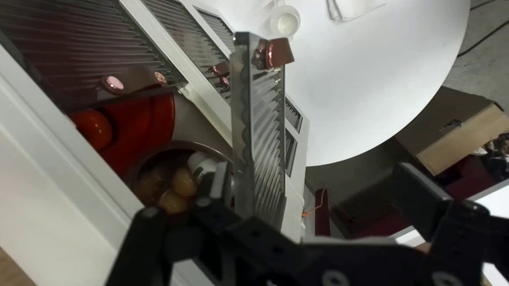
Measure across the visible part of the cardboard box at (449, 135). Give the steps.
Physical span ≈ 36.8 cm
Endpoints: (422, 163), (485, 98)
Span in the image = √((485 − 422)² + (163 − 98)²) = 91 px
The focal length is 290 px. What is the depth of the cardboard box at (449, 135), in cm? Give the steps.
Distance from the camera = focal length × physical span / span in the image = 290 × 36.8 / 91 = 117.3 cm
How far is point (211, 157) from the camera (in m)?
0.38
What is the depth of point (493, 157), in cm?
123.3
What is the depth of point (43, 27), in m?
0.24
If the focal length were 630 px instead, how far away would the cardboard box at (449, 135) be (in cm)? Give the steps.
Distance from the camera = focal length × physical span / span in the image = 630 × 36.8 / 91 = 254.8 cm
